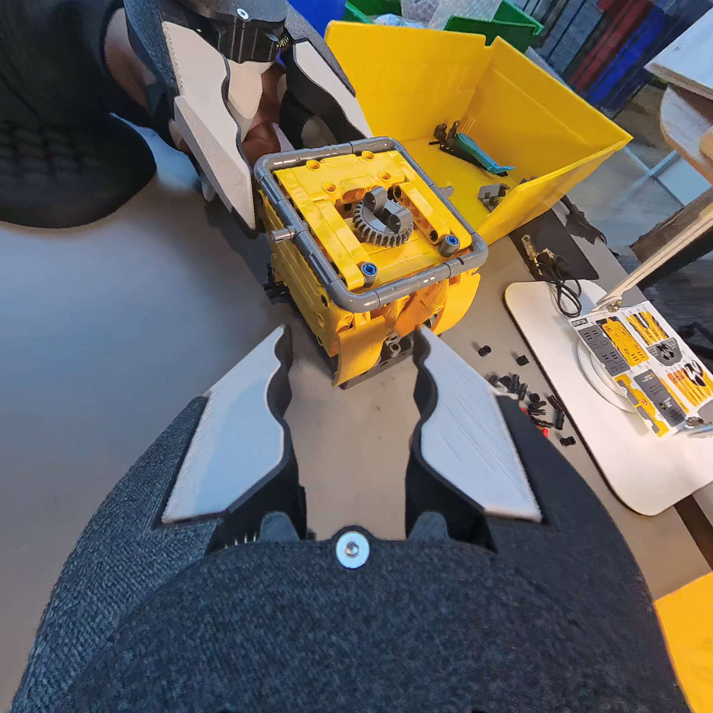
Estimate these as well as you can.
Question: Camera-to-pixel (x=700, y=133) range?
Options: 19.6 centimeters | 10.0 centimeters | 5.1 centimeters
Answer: 19.6 centimeters

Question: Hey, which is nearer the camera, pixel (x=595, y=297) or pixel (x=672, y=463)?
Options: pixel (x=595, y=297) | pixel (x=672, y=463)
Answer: pixel (x=672, y=463)

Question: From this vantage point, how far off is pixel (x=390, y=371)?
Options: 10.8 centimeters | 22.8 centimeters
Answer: 22.8 centimeters

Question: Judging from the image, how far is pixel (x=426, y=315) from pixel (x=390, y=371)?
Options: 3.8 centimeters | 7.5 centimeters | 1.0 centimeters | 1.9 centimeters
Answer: 7.5 centimeters

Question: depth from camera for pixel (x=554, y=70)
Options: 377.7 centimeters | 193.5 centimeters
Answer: 377.7 centimeters

